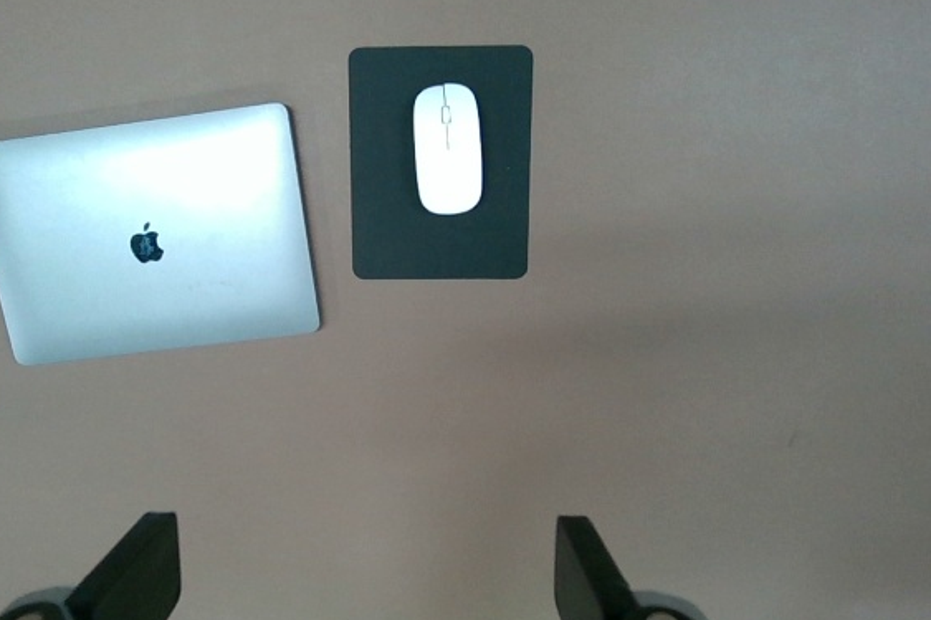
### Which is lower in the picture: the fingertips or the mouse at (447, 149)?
The fingertips.

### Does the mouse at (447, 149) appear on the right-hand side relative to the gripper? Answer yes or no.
yes

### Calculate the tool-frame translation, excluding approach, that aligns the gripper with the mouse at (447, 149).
4.5 centimeters right, 16.4 centimeters up.

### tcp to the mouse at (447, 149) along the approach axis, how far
Approx. 41.6 centimeters.

